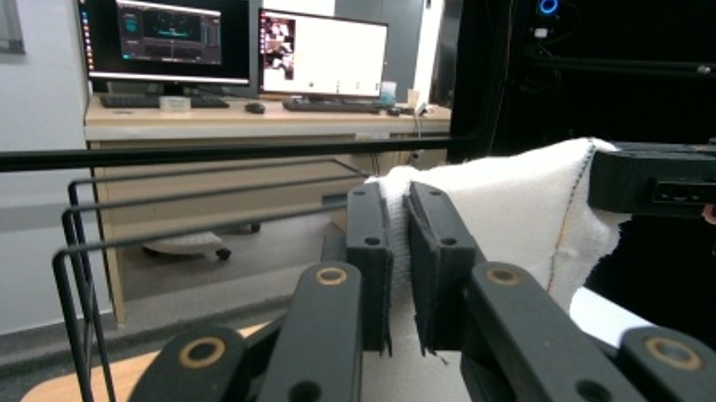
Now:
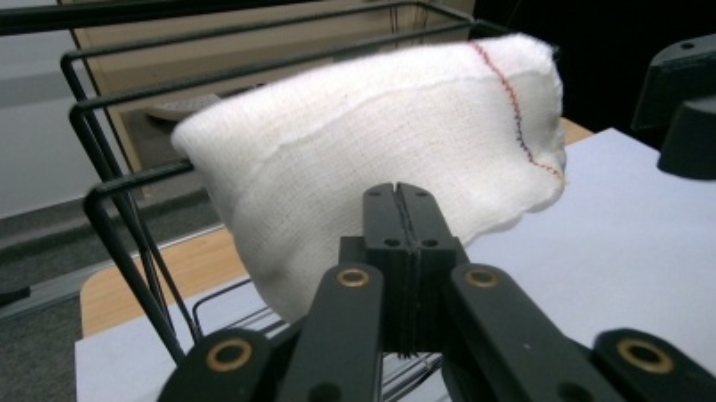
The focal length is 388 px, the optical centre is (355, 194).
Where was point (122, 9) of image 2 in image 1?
[137, 155]
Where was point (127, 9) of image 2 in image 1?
[142, 155]
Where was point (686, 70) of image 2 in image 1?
moved
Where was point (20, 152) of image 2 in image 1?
[8, 273]
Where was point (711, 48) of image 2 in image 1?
moved
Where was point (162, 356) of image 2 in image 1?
out of view
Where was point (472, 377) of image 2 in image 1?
on the gripper
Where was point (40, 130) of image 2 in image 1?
[34, 254]
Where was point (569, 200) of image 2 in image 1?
hidden
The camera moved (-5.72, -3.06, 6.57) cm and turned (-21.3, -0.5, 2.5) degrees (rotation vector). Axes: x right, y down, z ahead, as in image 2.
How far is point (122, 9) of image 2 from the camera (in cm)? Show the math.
Match in image 1: (137, 155)
Lens distortion: small
Without the rotation = (137, 155) rotated by (21.3, 0.5, -2.5) degrees = (113, 8)
Shift in x = 113 - 122 = -9 px, too small to triangulate
Depth ≈ 78.3 cm
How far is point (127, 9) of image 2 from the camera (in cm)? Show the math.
Match in image 1: (142, 155)
Lens distortion: small
Without the rotation = (142, 155) rotated by (21.3, 0.5, -2.5) degrees = (118, 8)
Shift in x = 118 - 127 = -9 px, too small to triangulate
Depth ≈ 78.8 cm
